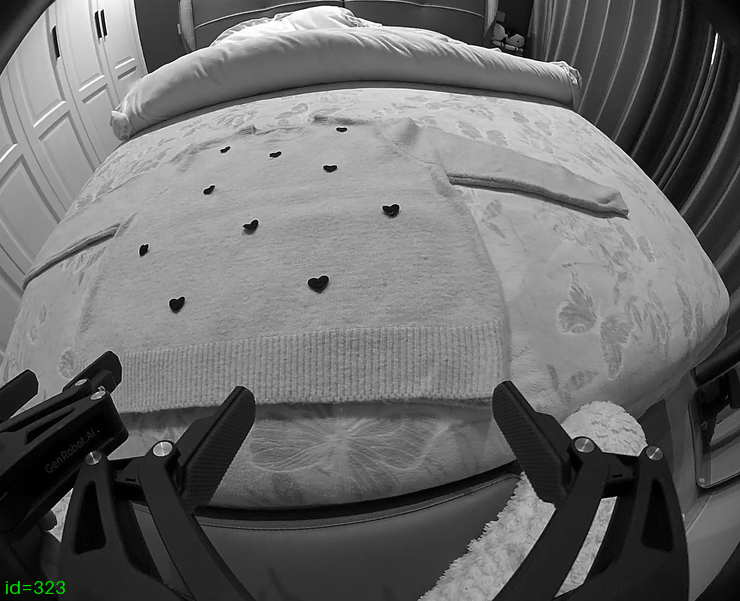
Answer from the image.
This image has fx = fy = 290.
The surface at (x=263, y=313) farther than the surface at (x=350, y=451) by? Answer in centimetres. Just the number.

5.3

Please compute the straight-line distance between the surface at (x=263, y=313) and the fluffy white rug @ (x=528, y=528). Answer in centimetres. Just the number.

30.2

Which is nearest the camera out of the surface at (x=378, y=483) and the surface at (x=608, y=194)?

surface at (x=378, y=483)

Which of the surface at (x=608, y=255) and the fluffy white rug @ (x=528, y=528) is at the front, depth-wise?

fluffy white rug @ (x=528, y=528)

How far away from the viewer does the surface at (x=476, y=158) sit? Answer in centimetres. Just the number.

43.0

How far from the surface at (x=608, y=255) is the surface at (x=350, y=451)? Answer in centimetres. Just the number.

43.0

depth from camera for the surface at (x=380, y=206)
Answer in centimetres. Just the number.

32.8

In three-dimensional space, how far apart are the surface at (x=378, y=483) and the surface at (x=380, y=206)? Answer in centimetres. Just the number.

28.5

